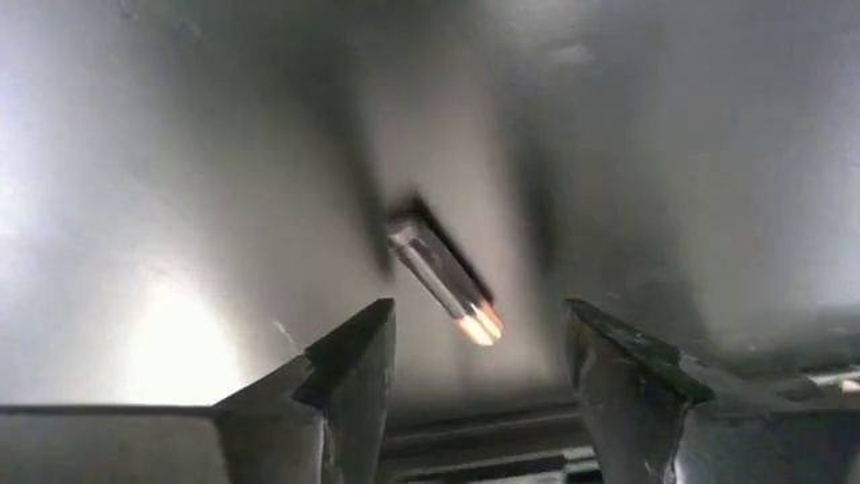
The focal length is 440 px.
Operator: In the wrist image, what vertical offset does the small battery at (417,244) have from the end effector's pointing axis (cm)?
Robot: up 1.8
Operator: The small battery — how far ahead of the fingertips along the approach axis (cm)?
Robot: 0.6
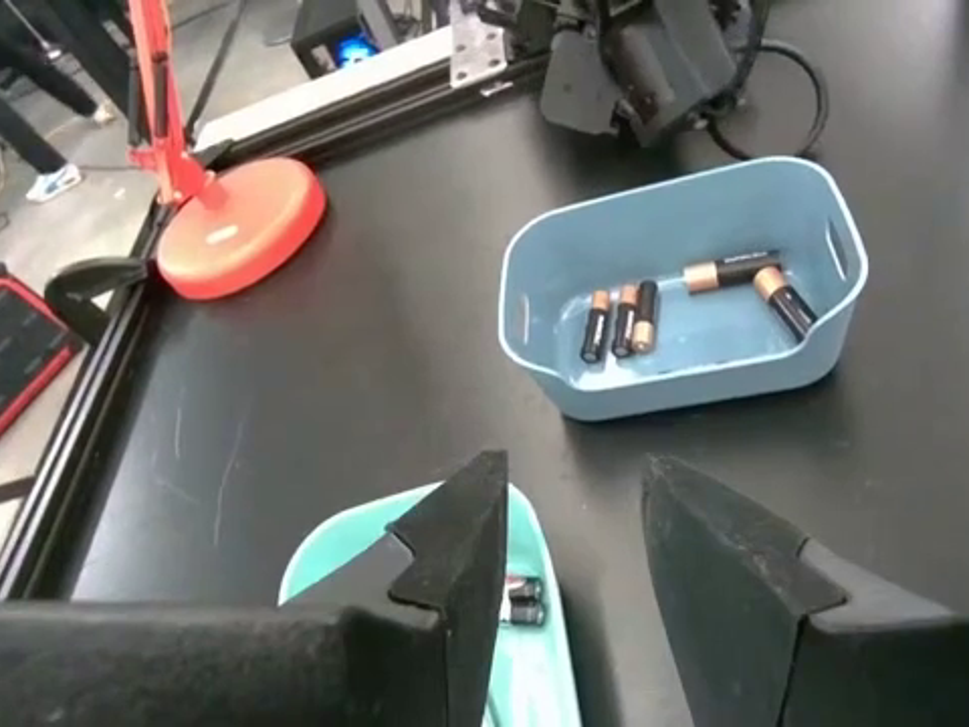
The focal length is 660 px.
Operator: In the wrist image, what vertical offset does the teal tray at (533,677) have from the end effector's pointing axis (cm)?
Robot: down 14.7
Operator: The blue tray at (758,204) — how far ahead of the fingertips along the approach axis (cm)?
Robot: 22.2
